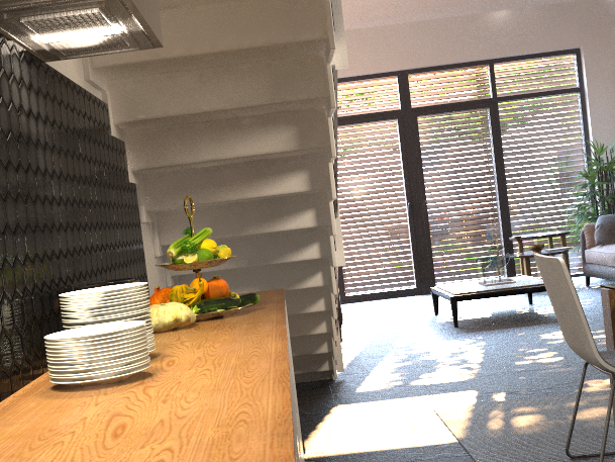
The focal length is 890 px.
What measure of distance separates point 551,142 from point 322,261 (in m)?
7.63

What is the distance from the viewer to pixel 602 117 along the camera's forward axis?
38.4 ft

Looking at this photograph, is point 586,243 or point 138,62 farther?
point 586,243

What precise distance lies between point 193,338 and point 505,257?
6.86m

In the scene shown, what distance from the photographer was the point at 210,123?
12.5 ft

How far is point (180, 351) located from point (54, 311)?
35 centimetres

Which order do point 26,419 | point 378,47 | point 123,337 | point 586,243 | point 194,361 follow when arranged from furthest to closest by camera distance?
point 378,47, point 586,243, point 194,361, point 123,337, point 26,419

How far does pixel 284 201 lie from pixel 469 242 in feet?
25.5

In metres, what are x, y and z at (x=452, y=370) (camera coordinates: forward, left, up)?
(6.31, -1.01, -0.98)

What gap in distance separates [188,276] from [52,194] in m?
2.59

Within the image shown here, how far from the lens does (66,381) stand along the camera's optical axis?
187cm

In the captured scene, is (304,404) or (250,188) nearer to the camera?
(250,188)

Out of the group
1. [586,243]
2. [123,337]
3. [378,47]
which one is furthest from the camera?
[378,47]

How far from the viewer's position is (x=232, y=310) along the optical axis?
2968 mm

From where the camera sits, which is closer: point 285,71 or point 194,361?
point 194,361

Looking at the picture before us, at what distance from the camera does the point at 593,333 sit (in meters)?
7.25

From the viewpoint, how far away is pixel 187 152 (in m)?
3.80

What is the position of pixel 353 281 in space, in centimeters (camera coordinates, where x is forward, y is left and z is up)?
(1179, -61, -67)

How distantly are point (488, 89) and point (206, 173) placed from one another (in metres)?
8.36

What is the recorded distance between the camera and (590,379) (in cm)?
554

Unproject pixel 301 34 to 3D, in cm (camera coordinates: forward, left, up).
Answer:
(322, 2, 70)

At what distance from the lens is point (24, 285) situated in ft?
6.74

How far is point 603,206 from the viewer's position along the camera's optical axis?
1103 cm
